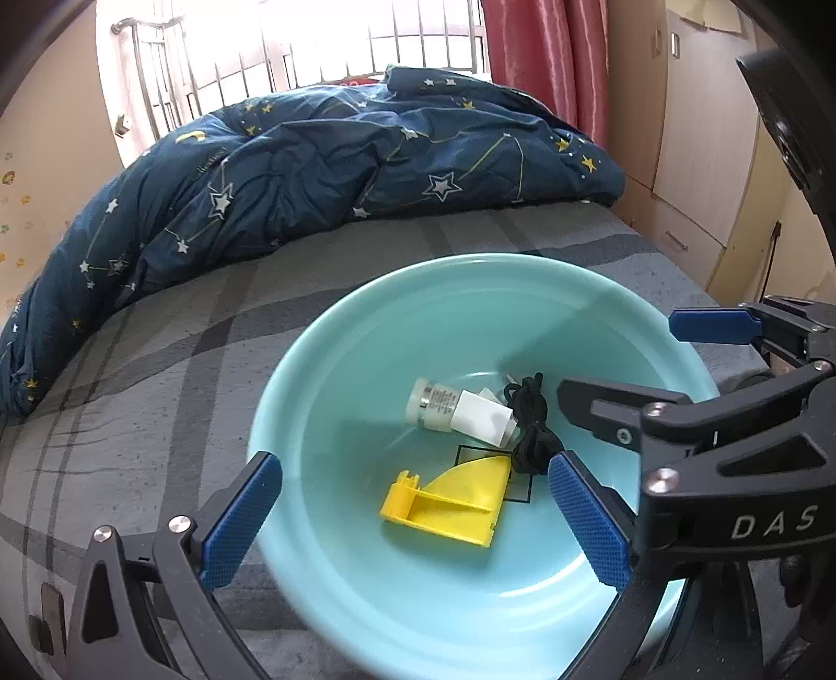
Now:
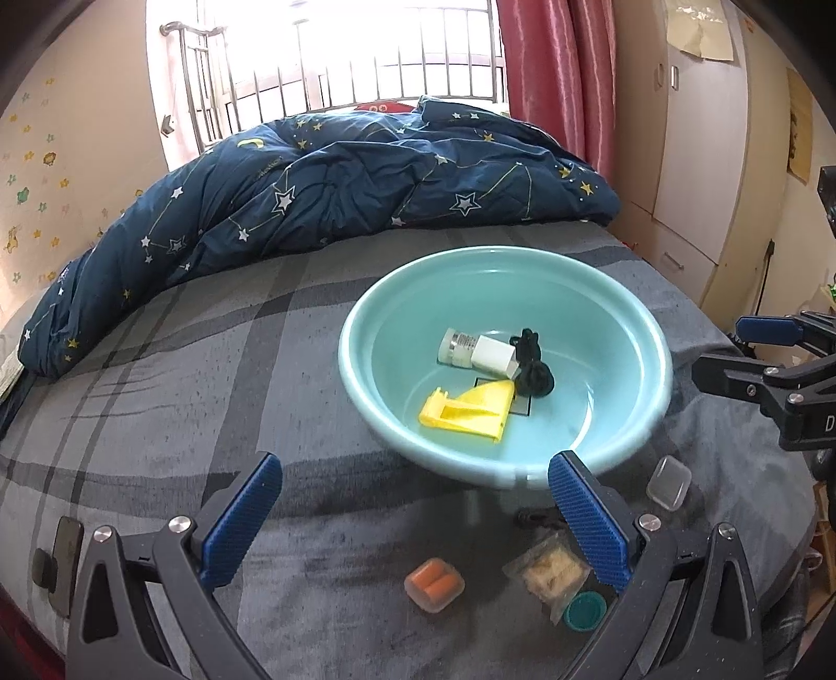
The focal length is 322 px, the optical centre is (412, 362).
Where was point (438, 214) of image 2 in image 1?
[409, 200]
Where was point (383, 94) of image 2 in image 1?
[353, 70]
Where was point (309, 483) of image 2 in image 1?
[254, 595]
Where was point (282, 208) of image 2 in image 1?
[220, 211]
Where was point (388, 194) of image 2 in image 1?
[346, 180]
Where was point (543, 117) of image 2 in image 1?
[530, 84]
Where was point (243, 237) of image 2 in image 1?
[183, 249]
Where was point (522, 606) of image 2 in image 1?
out of view
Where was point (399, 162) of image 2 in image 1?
[358, 140]
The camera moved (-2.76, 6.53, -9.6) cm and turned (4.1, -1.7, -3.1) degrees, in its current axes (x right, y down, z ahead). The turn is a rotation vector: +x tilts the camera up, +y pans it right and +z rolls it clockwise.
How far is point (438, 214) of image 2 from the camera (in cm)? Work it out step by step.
Match in image 1: (409, 200)
Lens distortion: too large to triangulate
Depth by eye ≈ 54.8 cm
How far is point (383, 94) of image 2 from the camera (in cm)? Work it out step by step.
Match in image 1: (353, 70)
Lens distortion: too large to triangulate
Depth by eye ≈ 128.1 cm
